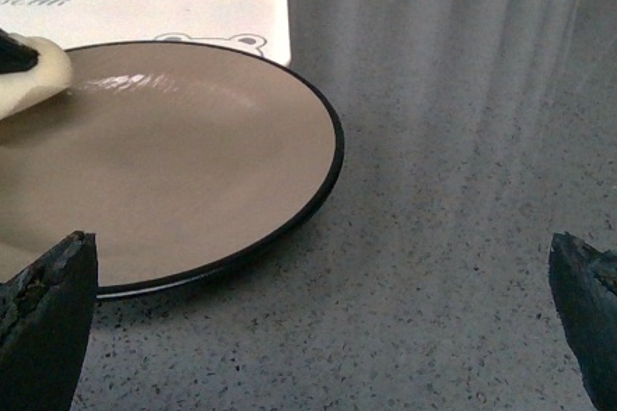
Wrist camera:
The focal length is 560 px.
Operator: Operator question: is the plate @ (x=186, y=153) to the gripper's left in this view? Write 1 for yes and 0 for no.
Robot: 1
Operator: What is the remaining forward travel for the fingers to reach the plate @ (x=186, y=153), in millimetres? No need to be exact. Leave out the unit.
Robot: 200
